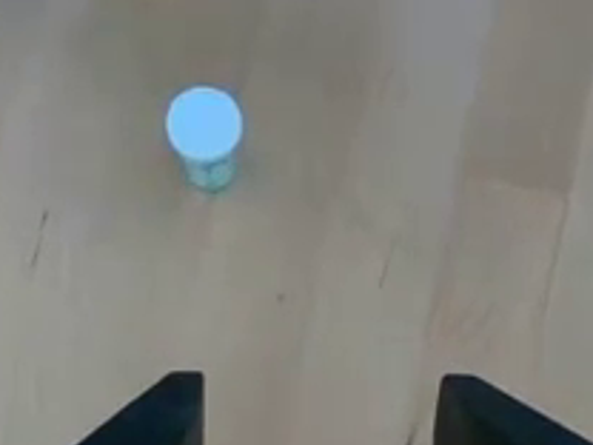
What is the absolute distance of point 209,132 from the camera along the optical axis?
1.071 ft

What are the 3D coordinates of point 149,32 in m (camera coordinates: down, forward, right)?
(-0.081, 0.396, -0.064)

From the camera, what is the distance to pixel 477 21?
0.404m

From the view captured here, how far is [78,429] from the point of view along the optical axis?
36.3cm

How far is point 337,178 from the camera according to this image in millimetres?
388

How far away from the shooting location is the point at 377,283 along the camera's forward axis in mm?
381

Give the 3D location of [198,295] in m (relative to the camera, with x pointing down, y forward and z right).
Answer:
(0.030, 0.376, -0.041)

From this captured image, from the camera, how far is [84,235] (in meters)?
0.378

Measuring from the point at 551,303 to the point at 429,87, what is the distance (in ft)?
0.340

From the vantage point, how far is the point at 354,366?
1.226 ft

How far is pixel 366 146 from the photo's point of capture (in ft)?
1.284

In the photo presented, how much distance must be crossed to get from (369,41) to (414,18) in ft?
0.073

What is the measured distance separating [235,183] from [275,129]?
2.9 centimetres

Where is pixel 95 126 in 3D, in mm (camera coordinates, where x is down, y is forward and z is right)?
(-40, 387, -85)

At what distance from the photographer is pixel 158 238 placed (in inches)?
14.94

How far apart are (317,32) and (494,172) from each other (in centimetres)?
9.5
